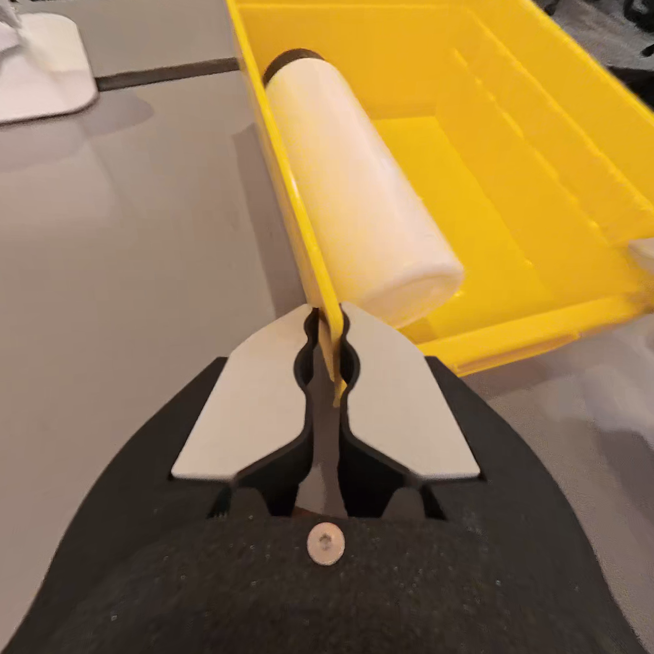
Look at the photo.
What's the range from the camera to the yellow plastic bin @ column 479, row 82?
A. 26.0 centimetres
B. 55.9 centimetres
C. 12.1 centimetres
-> A. 26.0 centimetres
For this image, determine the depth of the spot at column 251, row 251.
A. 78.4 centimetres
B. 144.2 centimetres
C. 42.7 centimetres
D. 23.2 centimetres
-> D. 23.2 centimetres
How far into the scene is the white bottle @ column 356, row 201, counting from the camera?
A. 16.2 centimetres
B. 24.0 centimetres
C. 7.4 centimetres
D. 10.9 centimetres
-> A. 16.2 centimetres
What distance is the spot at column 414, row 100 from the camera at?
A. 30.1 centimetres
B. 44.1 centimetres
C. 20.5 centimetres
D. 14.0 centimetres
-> A. 30.1 centimetres
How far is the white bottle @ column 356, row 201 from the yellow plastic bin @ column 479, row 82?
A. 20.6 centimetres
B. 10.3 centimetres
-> A. 20.6 centimetres
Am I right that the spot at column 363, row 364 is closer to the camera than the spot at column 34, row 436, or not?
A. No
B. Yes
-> B. Yes
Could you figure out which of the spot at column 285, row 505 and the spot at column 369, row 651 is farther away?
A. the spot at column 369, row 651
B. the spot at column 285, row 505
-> B. the spot at column 285, row 505
